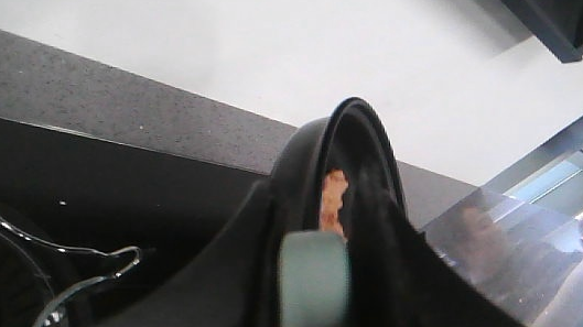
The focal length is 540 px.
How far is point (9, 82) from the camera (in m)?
0.431
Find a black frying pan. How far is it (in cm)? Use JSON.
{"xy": [353, 159], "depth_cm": 24.5}
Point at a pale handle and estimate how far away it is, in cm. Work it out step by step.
Position in the image: (314, 303)
Endpoints: (279, 310), (347, 310)
Span in the image = 347 − 279 = 68 px
Actual span ≈ 1.1 cm
Distance from the camera = focal length × actual span ÷ span in the image = 540 × 1.1 ÷ 68 = 8.7 cm
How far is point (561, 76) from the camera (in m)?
0.913
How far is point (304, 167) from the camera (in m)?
0.156
